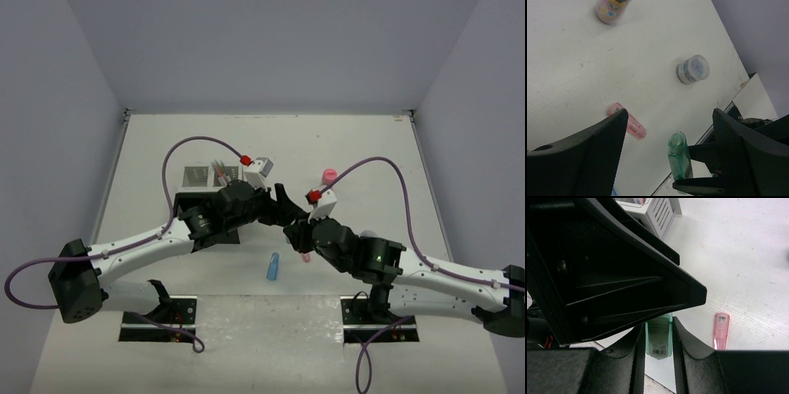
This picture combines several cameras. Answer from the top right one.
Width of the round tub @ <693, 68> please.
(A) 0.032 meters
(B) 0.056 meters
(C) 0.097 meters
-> B
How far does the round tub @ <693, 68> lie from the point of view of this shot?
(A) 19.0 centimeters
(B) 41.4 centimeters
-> B
